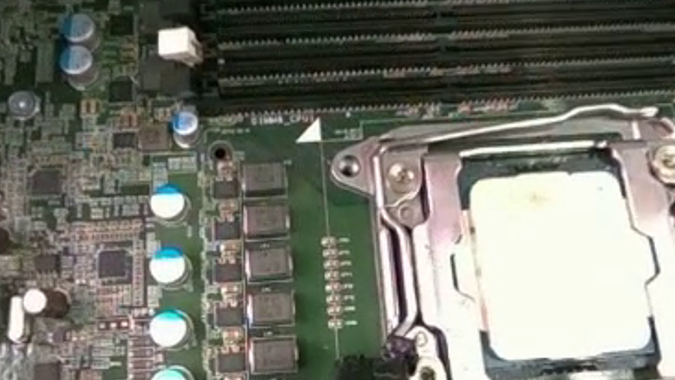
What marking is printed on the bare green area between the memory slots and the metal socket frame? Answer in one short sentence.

A solid white triangle is printed there.

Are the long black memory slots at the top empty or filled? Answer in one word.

Empty

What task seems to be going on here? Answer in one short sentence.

The robot seems to be working on or inspecting a computer circuit board.

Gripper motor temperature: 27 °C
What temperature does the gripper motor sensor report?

27 °C

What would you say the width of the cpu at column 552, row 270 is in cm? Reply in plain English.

Edge to edge, the cpu at column 552, row 270 spans 4.4 cm.

